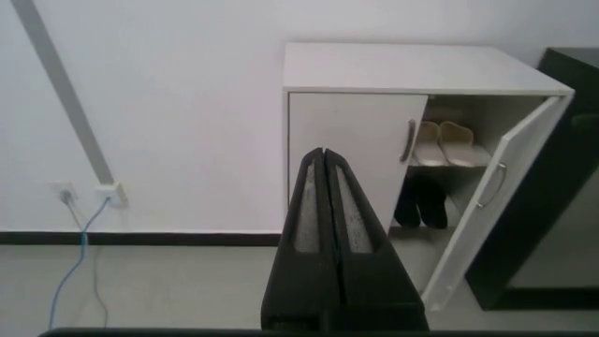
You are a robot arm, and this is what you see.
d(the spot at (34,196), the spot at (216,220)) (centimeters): 56
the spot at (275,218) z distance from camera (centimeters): 102
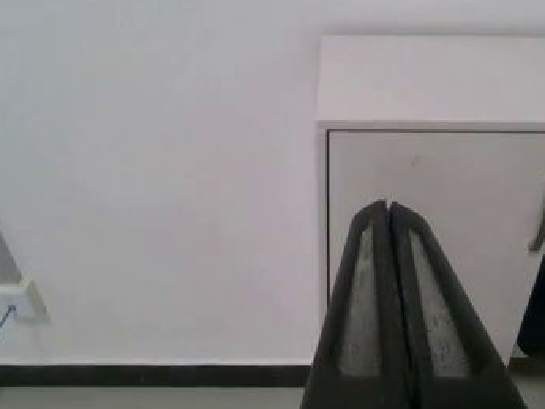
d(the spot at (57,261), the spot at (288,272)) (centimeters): 38
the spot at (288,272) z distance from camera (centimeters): 88
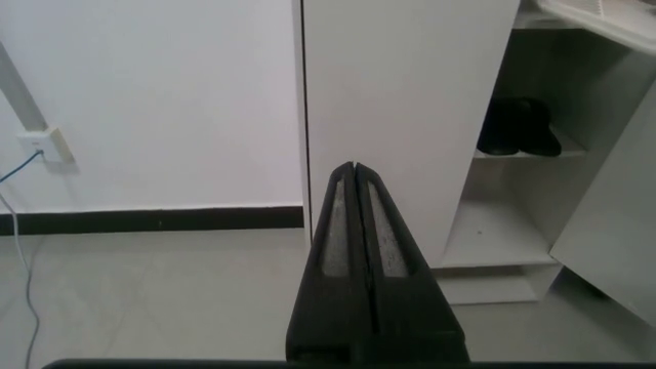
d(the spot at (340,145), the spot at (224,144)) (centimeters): 36
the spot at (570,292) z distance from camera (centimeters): 72
